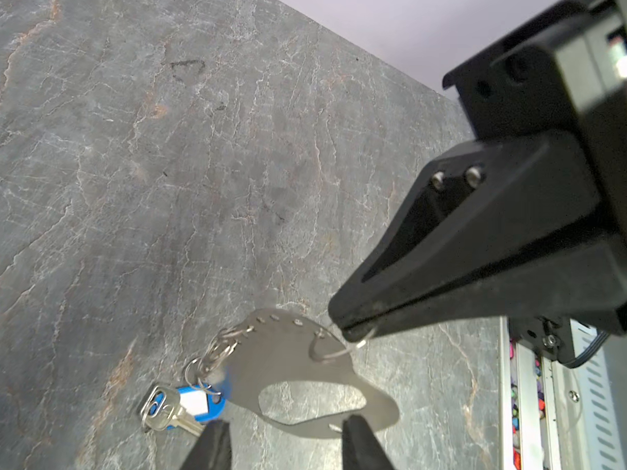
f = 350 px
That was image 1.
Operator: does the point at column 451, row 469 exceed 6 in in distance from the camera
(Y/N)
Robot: Y
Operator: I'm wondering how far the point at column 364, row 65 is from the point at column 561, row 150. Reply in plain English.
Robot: I'd say 19.1 in.
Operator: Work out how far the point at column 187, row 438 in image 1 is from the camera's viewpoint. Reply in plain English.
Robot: Depth: 8.6 in.
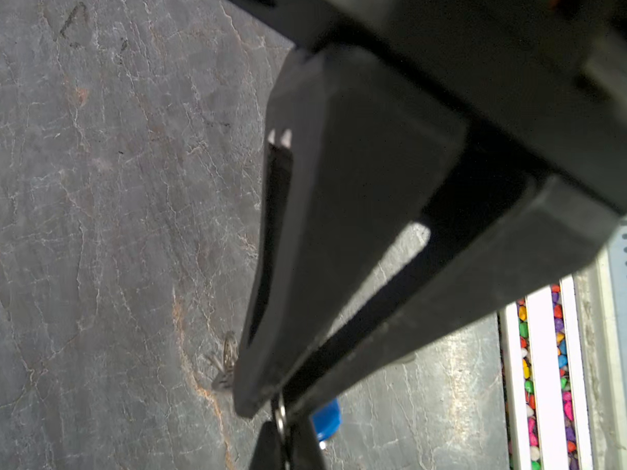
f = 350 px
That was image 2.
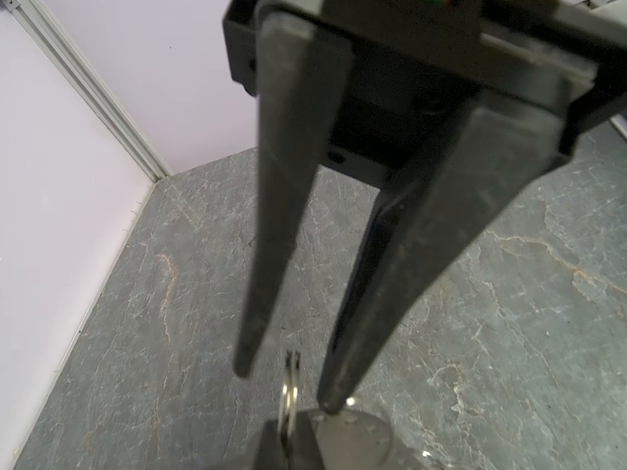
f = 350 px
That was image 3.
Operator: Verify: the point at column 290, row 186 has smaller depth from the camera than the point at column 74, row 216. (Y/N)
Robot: Y
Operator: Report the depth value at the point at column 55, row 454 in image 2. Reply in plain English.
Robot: 12.4 in.
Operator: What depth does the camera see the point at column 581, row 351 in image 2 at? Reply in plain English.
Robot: 12.7 in or so.
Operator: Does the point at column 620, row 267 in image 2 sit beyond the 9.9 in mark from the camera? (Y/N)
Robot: Y
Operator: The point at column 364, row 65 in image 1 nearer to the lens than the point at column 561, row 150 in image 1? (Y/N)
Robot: N
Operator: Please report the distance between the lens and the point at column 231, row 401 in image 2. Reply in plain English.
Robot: Close to 12.5 in.
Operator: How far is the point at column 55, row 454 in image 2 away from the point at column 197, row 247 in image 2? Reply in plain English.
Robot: The distance is about 9.3 in.
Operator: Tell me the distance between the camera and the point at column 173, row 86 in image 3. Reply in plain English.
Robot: I'd estimate 25.1 in.
